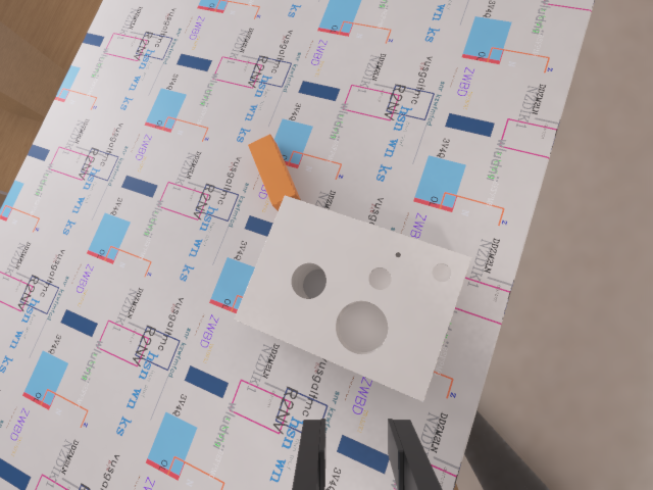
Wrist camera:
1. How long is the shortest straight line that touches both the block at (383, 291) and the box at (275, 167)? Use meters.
0.006
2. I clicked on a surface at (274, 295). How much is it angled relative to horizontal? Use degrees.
0
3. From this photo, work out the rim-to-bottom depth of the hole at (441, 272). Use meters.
0.003
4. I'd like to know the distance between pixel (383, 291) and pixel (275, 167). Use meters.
0.199
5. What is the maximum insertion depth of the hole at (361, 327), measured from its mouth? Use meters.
0.024
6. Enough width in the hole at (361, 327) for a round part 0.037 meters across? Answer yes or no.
yes
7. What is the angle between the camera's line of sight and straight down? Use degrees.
15
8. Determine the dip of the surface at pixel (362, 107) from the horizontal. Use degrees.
0
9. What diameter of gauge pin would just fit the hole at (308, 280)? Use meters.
0.038
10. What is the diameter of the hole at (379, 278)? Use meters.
0.023
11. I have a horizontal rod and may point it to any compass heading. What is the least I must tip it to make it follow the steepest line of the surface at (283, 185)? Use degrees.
0
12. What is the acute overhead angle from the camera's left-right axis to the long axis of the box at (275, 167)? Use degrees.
67
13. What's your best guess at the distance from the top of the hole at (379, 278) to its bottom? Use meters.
0.006
